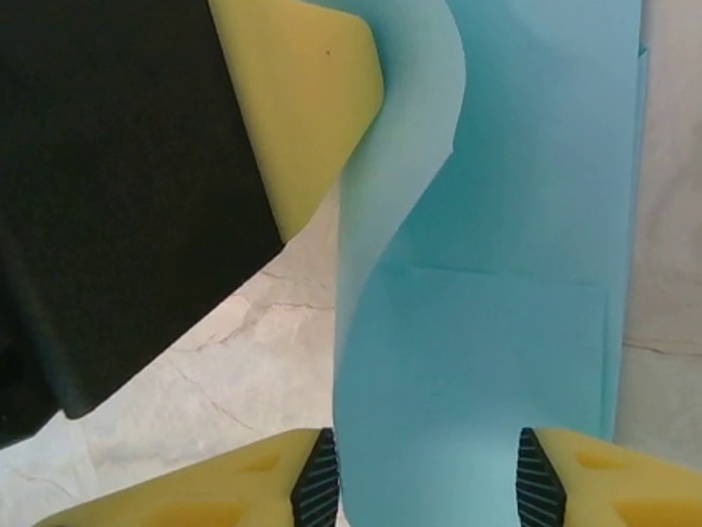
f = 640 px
Distance the end effector must still advance to come level with the paper at 482,319? In centimetres, please. A rough figure will do. Write numbers in words. -> three centimetres
How far left or right should I steer the arm to line up with the paper at 482,319? In centimetres, please. A rough figure will do. Write numbers in words. -> right by one centimetre
